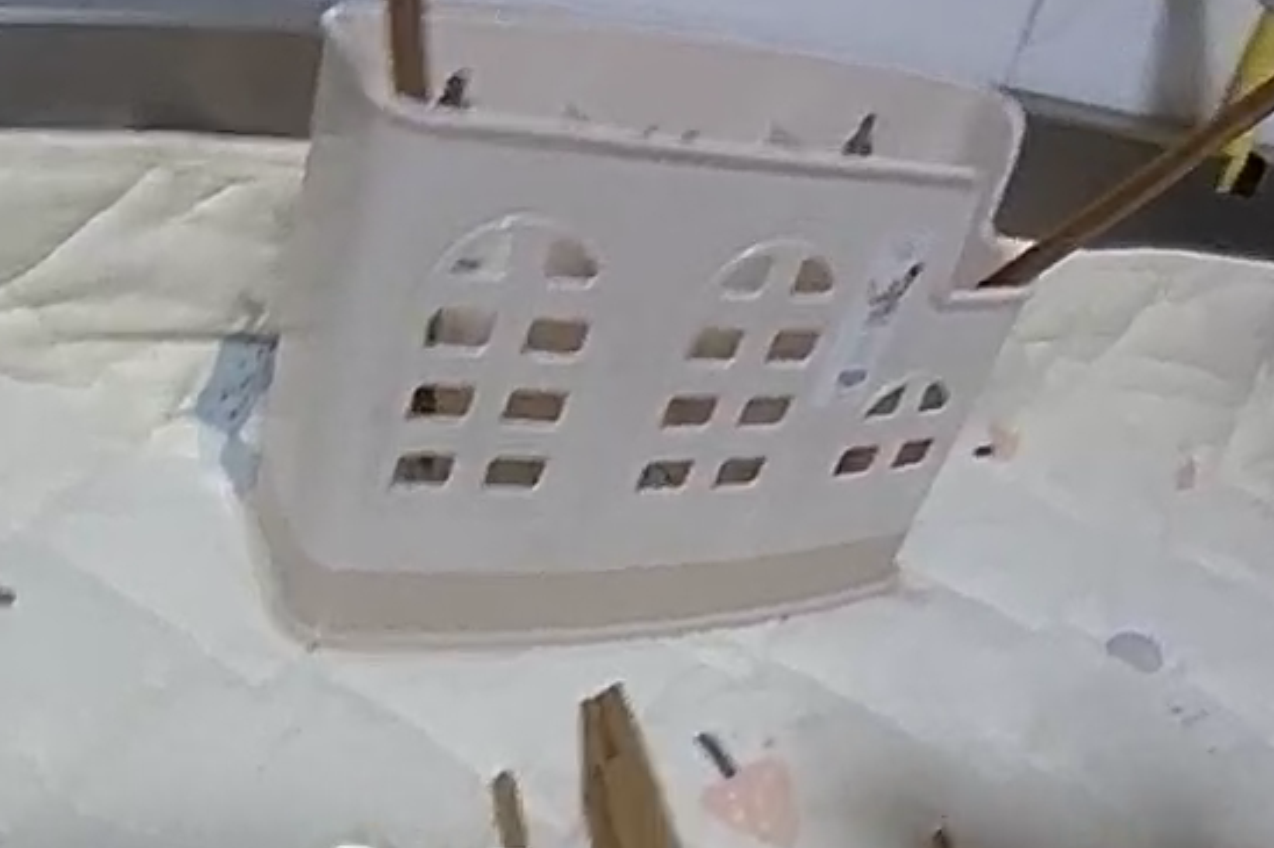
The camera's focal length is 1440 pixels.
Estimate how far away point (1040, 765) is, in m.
0.373
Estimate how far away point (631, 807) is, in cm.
32.7
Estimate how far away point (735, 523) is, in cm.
37.1
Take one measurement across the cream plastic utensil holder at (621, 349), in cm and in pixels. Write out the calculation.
Actual span ≈ 15.7 cm
Edges: (604, 633), (689, 38)
Span in the image = √((689 - 604)² + (633 - 38)²) = 601 px
